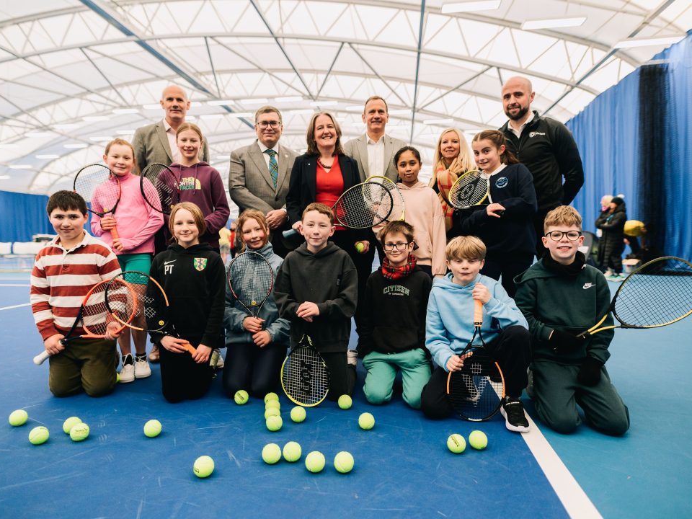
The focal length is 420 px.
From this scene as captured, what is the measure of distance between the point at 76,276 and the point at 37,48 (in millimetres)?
16703

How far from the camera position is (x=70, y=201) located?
321 centimetres

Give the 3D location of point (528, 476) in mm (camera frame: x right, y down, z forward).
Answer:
(899, 1074, 2093)

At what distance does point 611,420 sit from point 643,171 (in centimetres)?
1108

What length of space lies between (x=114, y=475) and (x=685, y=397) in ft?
12.3

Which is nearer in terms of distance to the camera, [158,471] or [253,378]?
[158,471]

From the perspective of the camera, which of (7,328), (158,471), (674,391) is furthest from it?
(7,328)

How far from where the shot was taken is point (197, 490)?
1988mm

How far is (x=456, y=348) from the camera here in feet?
9.70

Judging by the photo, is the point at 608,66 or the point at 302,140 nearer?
the point at 608,66

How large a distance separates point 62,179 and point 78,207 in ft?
115

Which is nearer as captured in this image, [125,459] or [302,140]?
[125,459]

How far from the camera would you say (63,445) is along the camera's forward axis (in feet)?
7.93

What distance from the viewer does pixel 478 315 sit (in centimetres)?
260

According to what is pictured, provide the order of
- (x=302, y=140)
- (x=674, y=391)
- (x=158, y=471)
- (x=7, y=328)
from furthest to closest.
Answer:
(x=302, y=140) > (x=7, y=328) > (x=674, y=391) > (x=158, y=471)

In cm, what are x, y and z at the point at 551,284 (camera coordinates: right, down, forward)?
(143, 17, 294)

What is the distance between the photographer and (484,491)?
6.54 ft

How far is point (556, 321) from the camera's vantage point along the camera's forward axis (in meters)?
2.89

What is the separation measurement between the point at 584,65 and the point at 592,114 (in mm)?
1682

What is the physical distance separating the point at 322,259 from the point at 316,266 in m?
0.07

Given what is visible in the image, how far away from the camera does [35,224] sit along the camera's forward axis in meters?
32.0

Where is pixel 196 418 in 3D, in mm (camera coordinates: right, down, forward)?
(-999, 1061, 2777)

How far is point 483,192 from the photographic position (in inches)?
134
